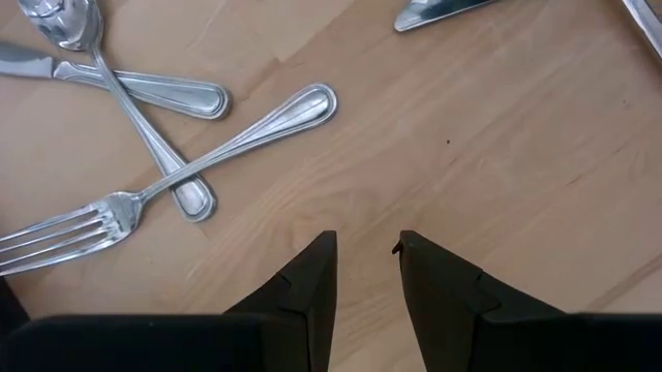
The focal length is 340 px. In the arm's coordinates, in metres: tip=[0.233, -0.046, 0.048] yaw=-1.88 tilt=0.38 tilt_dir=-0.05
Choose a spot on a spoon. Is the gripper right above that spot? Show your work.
Spoon: pixel (114, 88)
Spot straight below the gripper: (366, 229)
Offset right in the image ≈ -0.143 m
Offset up in the image ≈ 0.078 m
Image right, in the arm's axes = (cos(yaw), sin(yaw)) = (cos(-1.88), sin(-1.88)) = (-0.304, -0.953)
Image up, in the arm's axes = (-sin(yaw), cos(yaw)) = (0.953, -0.304)
Move = offset right · image right + offset up · image up = -0.143 · (-0.304, -0.953) + 0.078 · (0.953, -0.304) = (0.118, 0.113) m
New position = tip + move = (0.233, -0.046) + (0.118, 0.113) = (0.351, 0.067) m
Length of the move = √(0.118² + 0.113²) = 0.163 m
Lined up (within 0.02 m)? 0.163 ≥ 0.02, so no
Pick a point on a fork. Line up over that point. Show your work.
Fork: pixel (155, 186)
Spot straight below the gripper: (366, 229)
Offset right in the image ≈ -0.116 m
Offset up in the image ≈ 0.022 m
Image right, in the arm's axes = (cos(yaw), sin(yaw)) = (cos(-1.88), sin(-1.88)) = (-0.304, -0.953)
Image up, in the arm's axes = (-sin(yaw), cos(yaw)) = (0.953, -0.304)
Move = offset right · image right + offset up · image up = -0.116 · (-0.304, -0.953) + 0.022 · (0.953, -0.304) = (0.056, 0.104) m
New position = tip + move = (0.233, -0.046) + (0.056, 0.104) = (0.289, 0.058) m
Length of the move = √(0.056² + 0.104²) = 0.118 m
Lined up to begin with (within 0.02 m)? 0.118 ≥ 0.02, so no
